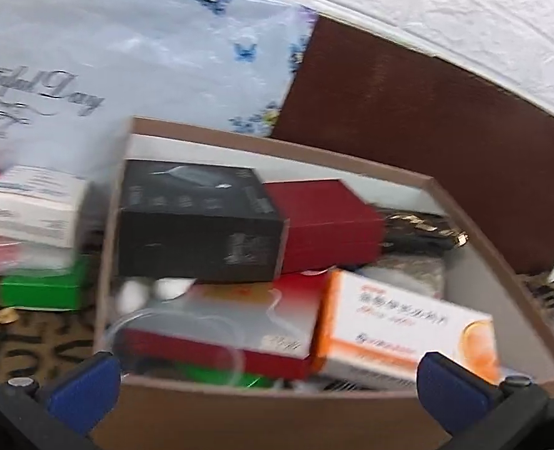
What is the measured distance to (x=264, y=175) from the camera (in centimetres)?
41.4

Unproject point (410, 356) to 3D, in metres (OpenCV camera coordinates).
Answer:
(0.074, 0.072, 0.242)

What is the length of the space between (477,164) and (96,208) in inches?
15.98

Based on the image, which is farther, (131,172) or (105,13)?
(105,13)

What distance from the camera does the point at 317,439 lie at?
0.665 ft

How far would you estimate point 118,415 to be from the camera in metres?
0.168

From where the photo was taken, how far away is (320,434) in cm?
20.0

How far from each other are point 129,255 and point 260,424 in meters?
0.122

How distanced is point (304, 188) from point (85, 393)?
0.252 metres

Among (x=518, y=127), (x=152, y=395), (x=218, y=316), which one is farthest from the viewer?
(x=518, y=127)

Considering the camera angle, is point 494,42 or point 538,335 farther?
point 494,42

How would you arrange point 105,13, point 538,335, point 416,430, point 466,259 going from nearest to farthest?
point 416,430, point 538,335, point 105,13, point 466,259

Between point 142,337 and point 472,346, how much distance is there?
0.193 metres

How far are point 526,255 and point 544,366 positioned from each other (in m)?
0.350

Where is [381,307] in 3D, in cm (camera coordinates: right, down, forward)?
(6.1, 4.8, 26.4)

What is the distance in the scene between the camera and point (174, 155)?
38.2cm

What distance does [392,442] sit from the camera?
8.66 inches

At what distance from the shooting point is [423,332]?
0.256m

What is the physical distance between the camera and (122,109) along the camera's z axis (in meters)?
0.374

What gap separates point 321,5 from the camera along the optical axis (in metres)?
0.398

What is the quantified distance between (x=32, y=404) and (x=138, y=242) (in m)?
0.176

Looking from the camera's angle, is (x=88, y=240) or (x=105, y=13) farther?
(x=88, y=240)

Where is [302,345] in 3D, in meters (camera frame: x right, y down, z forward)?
(0.013, 0.062, 0.234)
